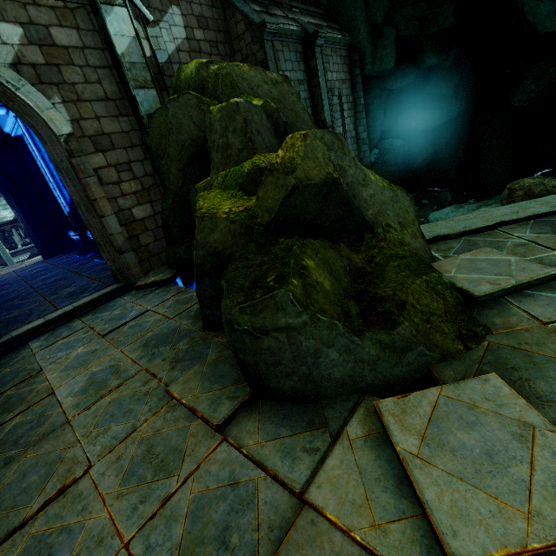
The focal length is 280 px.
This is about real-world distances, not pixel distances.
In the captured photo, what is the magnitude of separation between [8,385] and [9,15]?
6.56m

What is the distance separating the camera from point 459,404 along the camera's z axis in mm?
2078

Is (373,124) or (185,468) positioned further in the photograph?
(373,124)

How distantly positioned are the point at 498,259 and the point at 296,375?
3118mm

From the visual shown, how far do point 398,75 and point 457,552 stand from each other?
64.5ft

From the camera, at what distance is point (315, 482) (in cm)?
200

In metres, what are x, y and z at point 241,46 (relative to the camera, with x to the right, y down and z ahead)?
(-1.30, -8.18, 9.82)

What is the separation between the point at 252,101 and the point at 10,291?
33.8 ft

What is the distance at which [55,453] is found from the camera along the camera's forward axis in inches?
112

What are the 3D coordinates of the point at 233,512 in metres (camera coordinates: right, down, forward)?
(-0.32, 1.68, 1.99)

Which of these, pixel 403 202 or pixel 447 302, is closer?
pixel 447 302

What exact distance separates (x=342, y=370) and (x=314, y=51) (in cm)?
1331

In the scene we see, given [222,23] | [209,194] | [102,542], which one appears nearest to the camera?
[102,542]

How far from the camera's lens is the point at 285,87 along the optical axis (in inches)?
267

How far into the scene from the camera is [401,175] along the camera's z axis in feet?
70.2

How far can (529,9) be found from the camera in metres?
10.9

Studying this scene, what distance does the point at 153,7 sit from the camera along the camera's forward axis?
8117mm

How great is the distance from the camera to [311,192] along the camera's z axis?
337 centimetres

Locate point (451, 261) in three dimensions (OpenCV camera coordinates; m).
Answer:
(2.42, -0.24, 3.89)

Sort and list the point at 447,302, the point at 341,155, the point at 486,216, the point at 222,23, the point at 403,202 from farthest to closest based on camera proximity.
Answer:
the point at 222,23 → the point at 486,216 → the point at 403,202 → the point at 341,155 → the point at 447,302

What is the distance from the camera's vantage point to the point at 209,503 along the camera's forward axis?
2.08 m

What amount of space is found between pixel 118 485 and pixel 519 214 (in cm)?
681

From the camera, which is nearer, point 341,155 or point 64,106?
point 341,155
